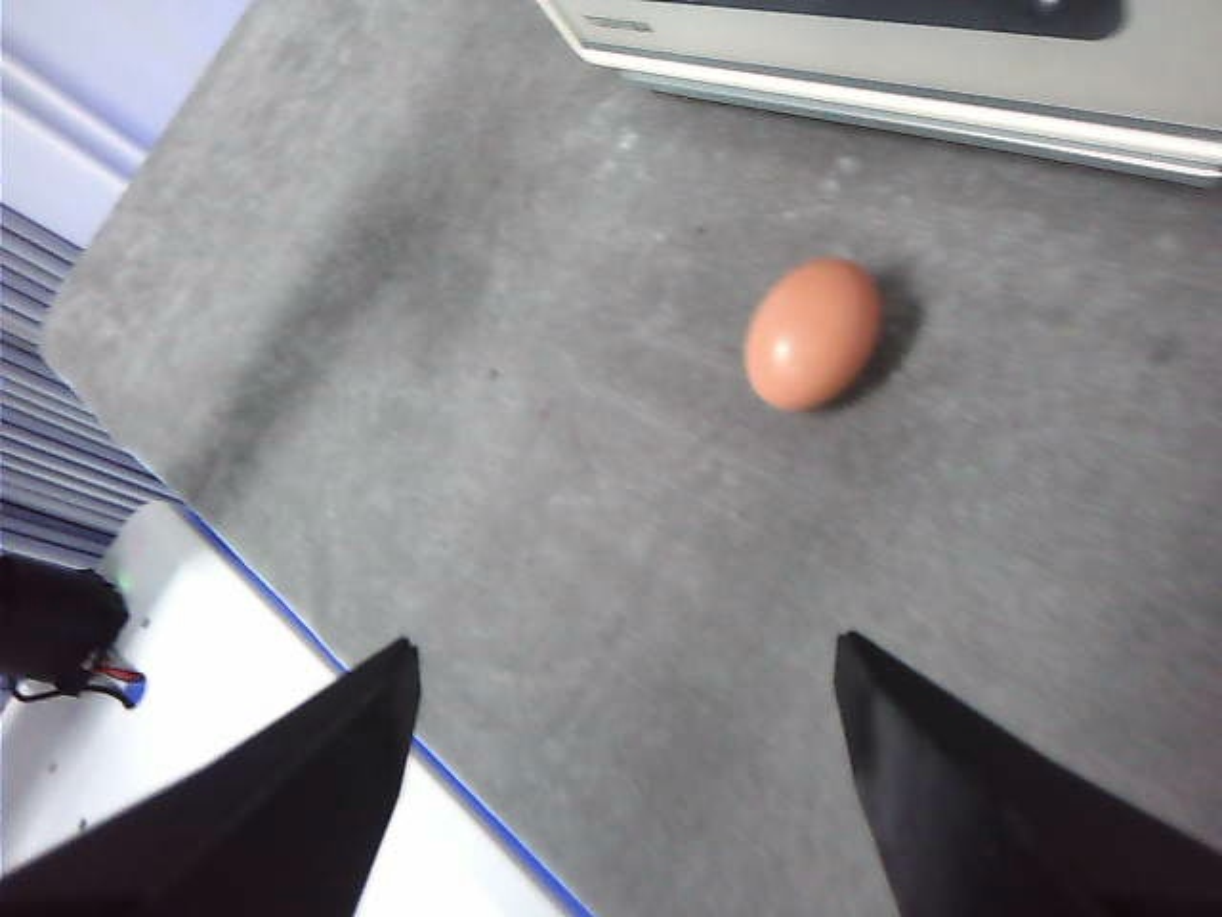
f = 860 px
Input: Give your best guess for how wide the egg is. Give it in centimetres. Answer in a sentence.
Output: The egg is approximately 5.8 cm in width.
